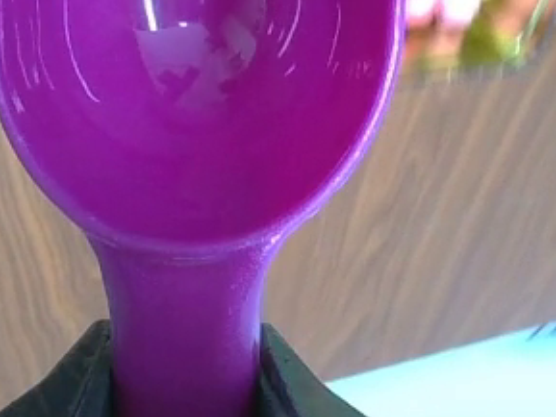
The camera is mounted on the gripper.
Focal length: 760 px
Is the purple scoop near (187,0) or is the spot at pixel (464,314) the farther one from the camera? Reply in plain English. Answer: The spot at pixel (464,314) is the more distant one.
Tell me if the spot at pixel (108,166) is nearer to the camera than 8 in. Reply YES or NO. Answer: YES
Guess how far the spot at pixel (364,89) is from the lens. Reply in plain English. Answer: About 4.3 in from the camera.
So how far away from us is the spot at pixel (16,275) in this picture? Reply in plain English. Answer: The depth is 16.0 in.
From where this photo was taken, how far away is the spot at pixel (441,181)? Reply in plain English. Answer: Roughly 20.2 in from the viewpoint.
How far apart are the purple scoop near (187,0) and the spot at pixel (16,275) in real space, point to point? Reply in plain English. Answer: Estimated: 12.9 in.
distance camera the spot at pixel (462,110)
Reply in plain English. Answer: It's 18.4 in away.
